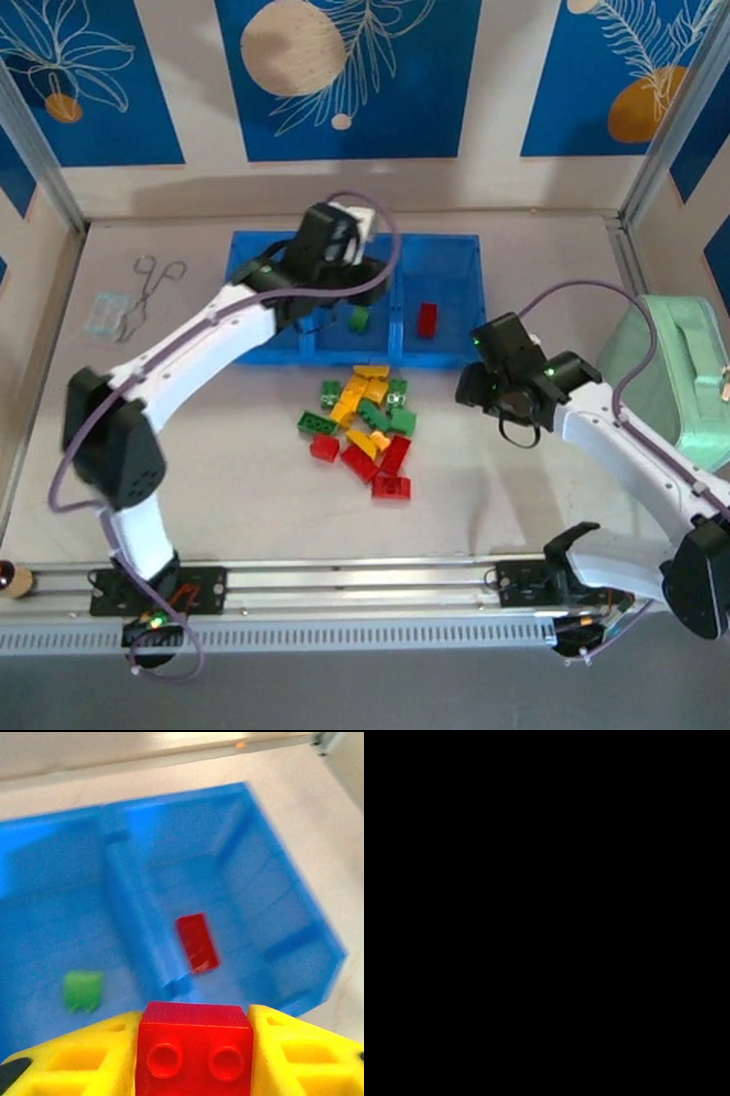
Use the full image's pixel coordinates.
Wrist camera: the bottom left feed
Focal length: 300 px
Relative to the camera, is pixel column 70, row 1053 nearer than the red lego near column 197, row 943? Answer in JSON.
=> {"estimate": true}
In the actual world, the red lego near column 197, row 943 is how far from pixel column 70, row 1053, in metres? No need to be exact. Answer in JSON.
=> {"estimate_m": 0.26}
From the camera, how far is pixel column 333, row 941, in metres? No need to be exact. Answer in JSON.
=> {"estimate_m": 0.26}
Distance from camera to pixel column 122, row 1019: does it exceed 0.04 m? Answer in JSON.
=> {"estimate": true}
